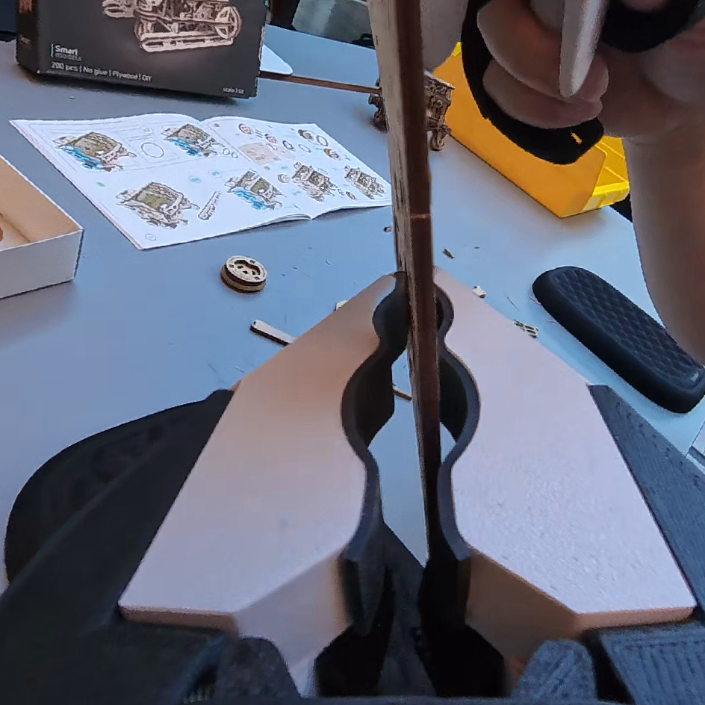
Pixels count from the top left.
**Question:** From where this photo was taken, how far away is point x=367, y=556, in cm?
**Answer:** About 7.5 cm

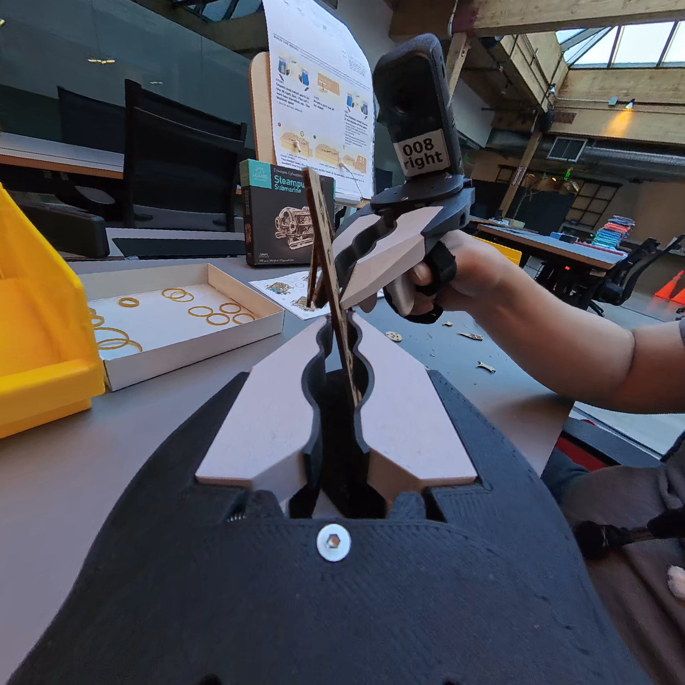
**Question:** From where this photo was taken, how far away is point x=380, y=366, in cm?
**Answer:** About 9.8 cm

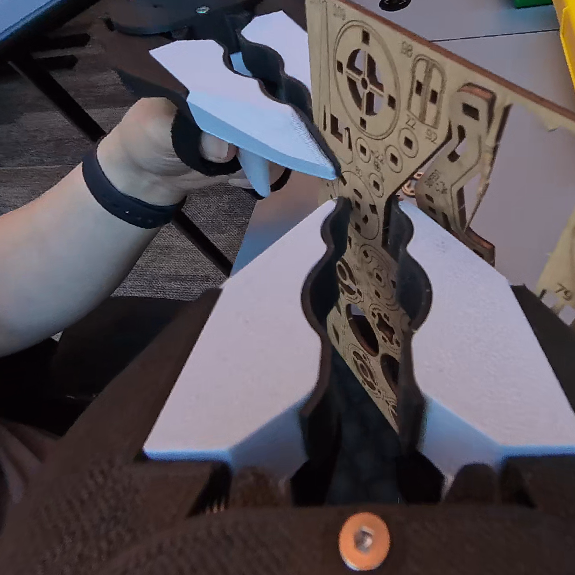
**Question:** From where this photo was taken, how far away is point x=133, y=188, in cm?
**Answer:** About 28.4 cm

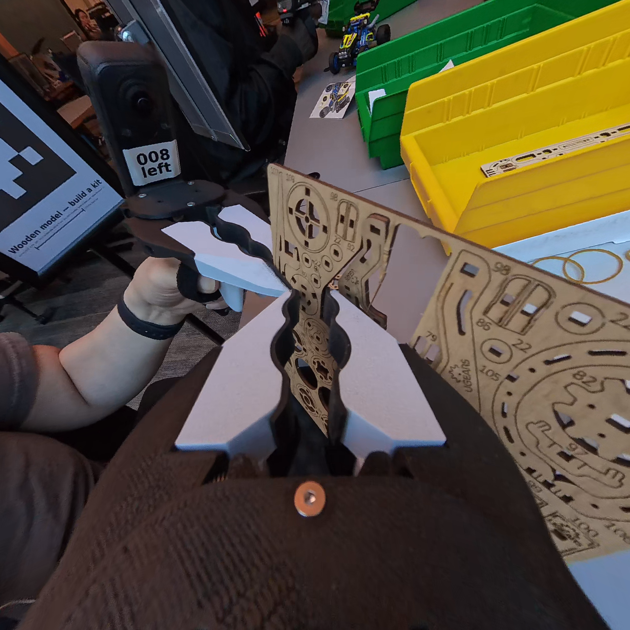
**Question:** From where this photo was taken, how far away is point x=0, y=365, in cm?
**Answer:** About 25.9 cm

